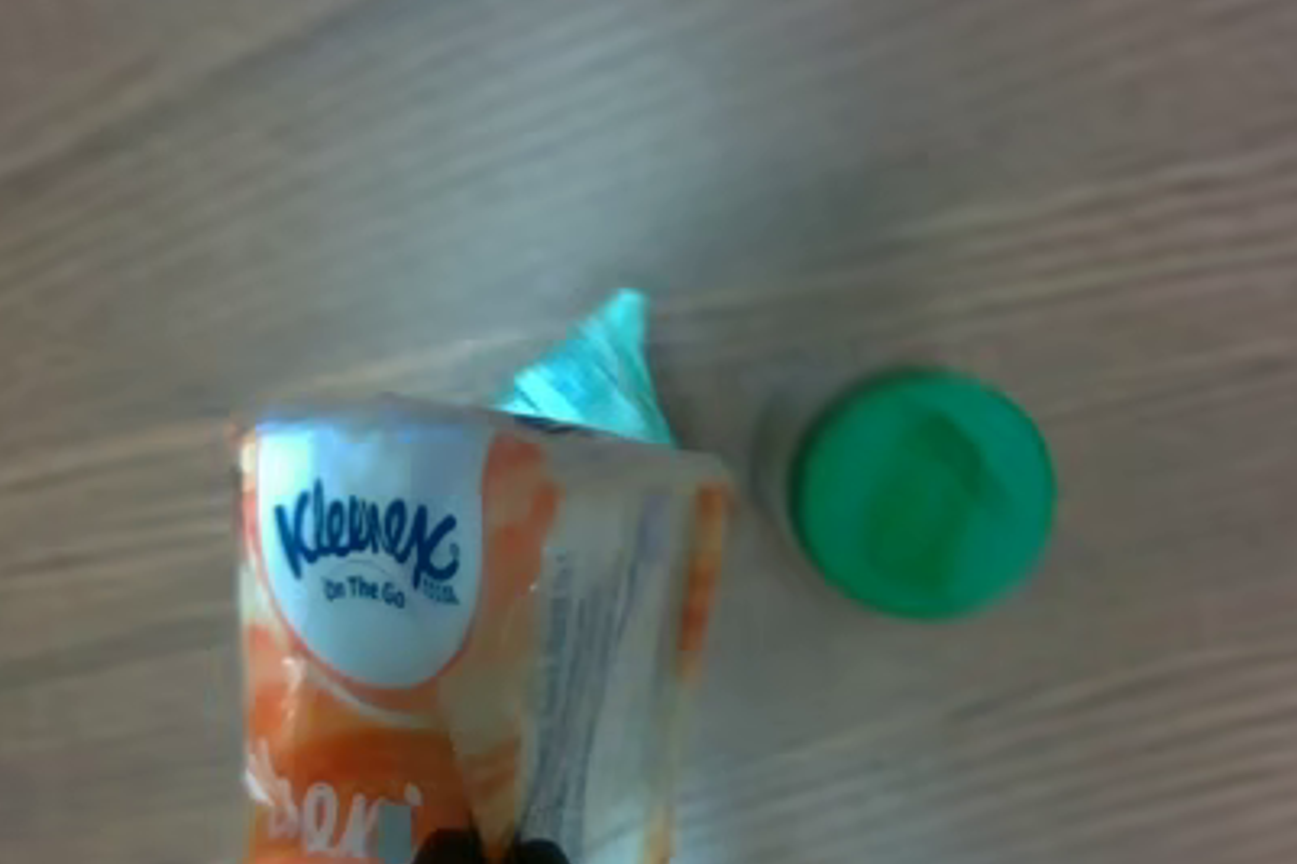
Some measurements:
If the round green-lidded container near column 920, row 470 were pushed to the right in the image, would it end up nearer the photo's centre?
no
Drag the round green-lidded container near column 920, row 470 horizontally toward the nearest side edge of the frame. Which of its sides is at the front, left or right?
right
